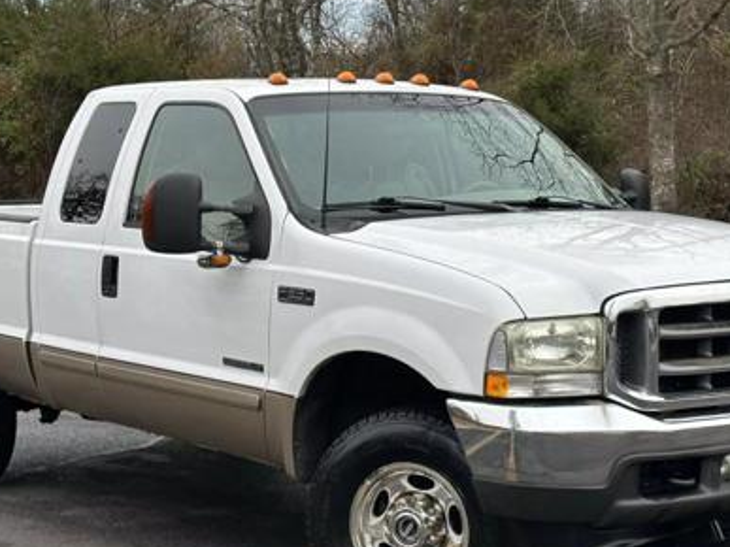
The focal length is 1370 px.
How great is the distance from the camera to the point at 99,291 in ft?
19.7

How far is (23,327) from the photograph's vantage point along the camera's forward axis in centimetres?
654

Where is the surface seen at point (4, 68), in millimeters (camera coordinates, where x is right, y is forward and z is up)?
(-6268, 23897, 3563)

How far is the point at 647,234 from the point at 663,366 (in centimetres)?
79

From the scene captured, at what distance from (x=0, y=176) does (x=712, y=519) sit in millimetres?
20766

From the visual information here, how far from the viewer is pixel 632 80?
22.4m

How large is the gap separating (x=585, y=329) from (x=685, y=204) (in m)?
14.5

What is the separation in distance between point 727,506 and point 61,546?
3124 millimetres

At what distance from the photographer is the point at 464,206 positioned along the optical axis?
17.9ft

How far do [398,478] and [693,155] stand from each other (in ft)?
49.1

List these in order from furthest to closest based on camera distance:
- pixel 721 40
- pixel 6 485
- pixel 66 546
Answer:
pixel 721 40, pixel 6 485, pixel 66 546

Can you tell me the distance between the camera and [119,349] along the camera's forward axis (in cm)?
590

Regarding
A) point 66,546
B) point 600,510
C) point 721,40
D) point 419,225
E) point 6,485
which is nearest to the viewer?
point 600,510

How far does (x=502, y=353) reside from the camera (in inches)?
171

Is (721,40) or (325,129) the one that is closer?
(325,129)

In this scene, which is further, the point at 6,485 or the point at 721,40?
the point at 721,40

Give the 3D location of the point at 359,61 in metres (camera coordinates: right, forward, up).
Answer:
(-0.11, 25.48, 3.96)

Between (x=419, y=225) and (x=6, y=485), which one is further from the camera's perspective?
(x=6, y=485)

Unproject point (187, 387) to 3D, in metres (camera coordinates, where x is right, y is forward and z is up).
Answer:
(-0.71, 5.54, -0.46)

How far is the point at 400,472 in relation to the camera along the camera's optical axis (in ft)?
15.6

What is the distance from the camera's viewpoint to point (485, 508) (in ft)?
14.4

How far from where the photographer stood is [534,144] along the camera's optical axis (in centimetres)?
623

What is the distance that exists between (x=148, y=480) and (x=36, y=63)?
16776 mm
